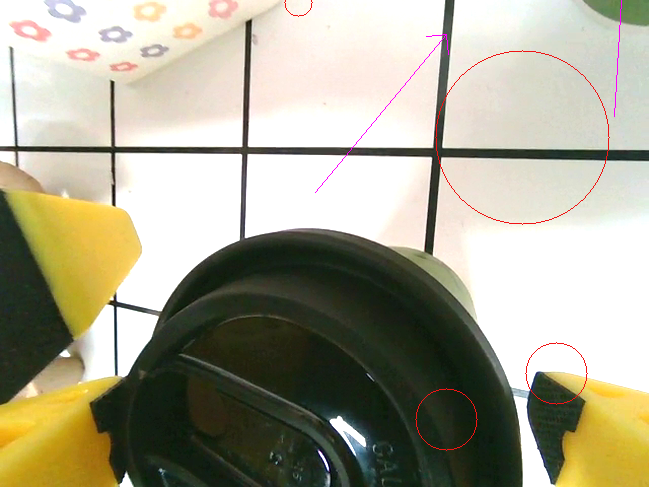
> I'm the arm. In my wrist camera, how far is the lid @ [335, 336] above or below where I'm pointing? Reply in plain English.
According to the wrist camera, the lid @ [335, 336] sits relative to the claw's center line at 27 mm up.
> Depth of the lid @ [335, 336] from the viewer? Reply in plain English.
From where the picture was taken, the lid @ [335, 336] is about 70 mm away.
